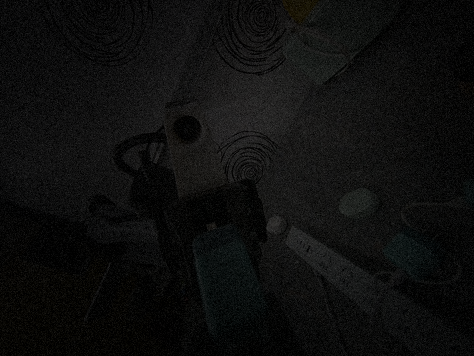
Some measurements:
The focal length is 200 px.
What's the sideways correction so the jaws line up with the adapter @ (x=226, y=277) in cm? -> left 0.6 centimetres
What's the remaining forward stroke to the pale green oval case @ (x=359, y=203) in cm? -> 23.9 centimetres
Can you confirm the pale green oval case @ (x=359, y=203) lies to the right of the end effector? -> yes
